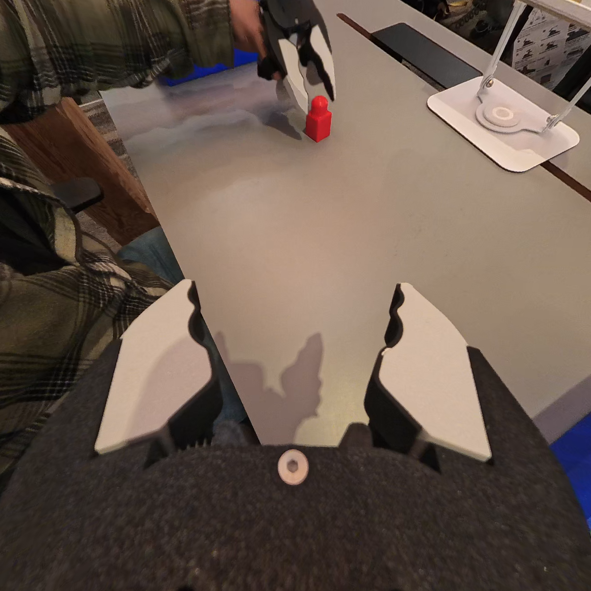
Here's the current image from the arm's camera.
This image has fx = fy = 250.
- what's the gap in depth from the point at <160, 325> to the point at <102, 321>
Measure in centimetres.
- about 20.5cm
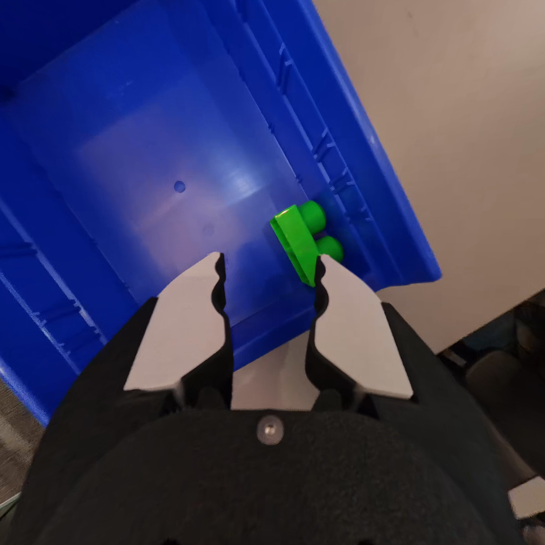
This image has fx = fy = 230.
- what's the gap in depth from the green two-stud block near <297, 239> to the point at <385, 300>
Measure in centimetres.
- about 4.7cm
